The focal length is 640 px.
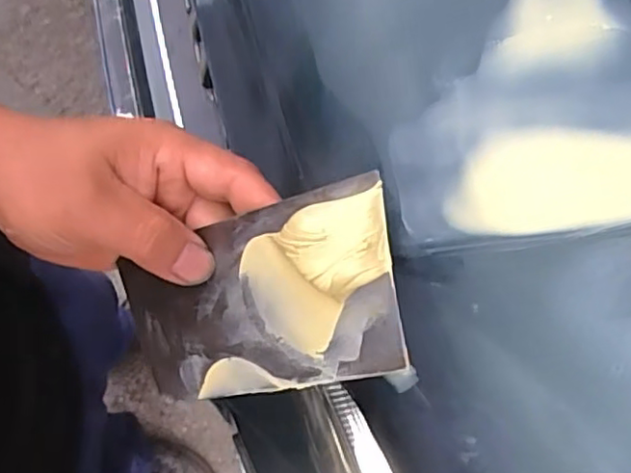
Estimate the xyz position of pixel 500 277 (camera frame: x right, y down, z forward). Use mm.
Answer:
(87, 19, 302)

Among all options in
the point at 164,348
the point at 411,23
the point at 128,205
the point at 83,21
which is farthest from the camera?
the point at 83,21

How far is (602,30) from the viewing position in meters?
0.298

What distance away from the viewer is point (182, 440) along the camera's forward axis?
1.220 metres

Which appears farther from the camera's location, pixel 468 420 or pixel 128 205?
pixel 468 420

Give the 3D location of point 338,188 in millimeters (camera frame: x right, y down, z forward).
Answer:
(8, -17, 232)

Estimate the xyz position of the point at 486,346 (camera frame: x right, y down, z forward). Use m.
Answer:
(0.082, 0.053, 0.309)

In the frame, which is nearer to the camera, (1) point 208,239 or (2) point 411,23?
(1) point 208,239

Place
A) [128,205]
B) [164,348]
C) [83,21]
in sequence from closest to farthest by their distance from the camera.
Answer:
1. [128,205]
2. [164,348]
3. [83,21]

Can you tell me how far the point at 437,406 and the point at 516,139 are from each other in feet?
0.447

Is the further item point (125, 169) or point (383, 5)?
point (383, 5)

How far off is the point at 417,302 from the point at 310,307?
88 mm

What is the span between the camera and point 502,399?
30.8cm

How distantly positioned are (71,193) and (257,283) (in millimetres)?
79

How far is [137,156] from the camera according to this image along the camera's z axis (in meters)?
0.252

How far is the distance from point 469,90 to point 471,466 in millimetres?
184

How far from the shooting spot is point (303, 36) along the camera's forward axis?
352 mm

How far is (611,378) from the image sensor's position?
291mm

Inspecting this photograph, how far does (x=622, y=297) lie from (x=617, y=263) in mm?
15

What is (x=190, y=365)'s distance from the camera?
28.6 centimetres

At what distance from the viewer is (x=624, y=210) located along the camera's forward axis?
11.32 inches

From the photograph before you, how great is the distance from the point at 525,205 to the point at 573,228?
2.3cm

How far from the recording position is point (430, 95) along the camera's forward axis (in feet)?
1.040
